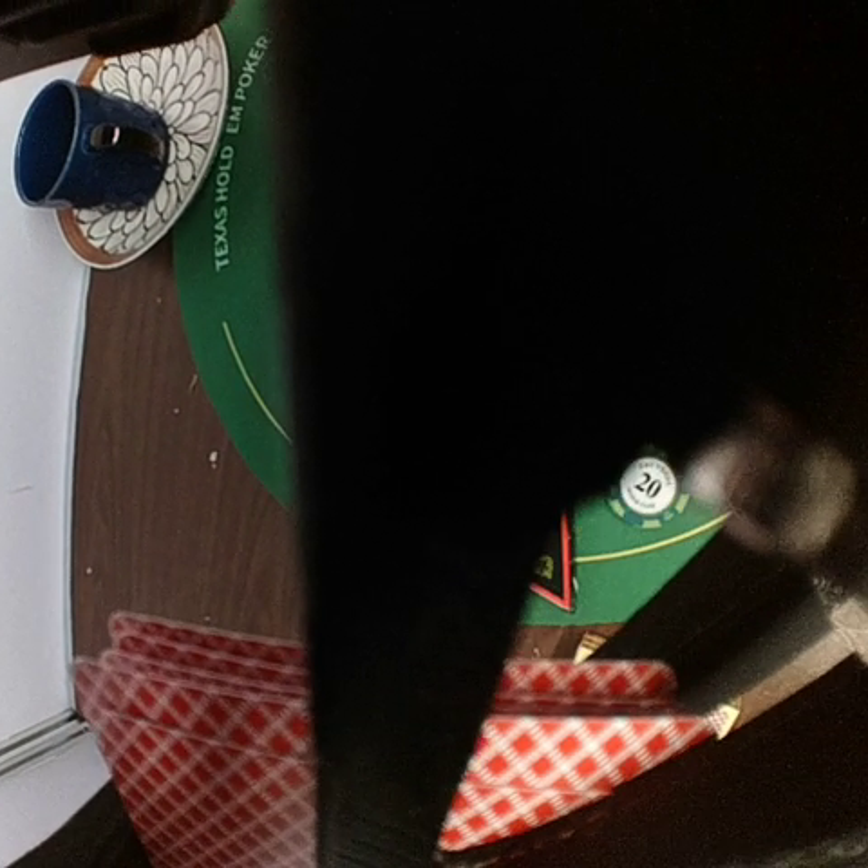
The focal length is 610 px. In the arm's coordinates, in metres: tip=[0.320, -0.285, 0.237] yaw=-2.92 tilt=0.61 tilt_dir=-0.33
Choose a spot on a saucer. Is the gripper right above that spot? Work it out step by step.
Saucer: at (179, 80)
Going straight down, the gripper lands at: (605, 513)
Gap right in the picture ≈ -0.280 m
Gap up in the picture ≈ 0.286 m
Picture right, in the arm's axes = (cos(yaw), sin(yaw)) = (cos(-2.92), sin(-2.92)) = (-0.976, -0.220)
Picture up, in the arm's axes = (-sin(yaw), cos(yaw)) = (0.220, -0.976)
Move = gap right × picture right + gap up × picture up = -0.280 × (-0.976, -0.220) + 0.286 × (0.220, -0.976) = (0.336, -0.218) m
Target = tip + move = (0.320, -0.285) + (0.336, -0.218) = (0.656, -0.503) m
Length of the move = √(0.336² + (-0.218)²) = 0.401 m
Lined up (within 0.02 m)? 0.401 ≥ 0.02, so no
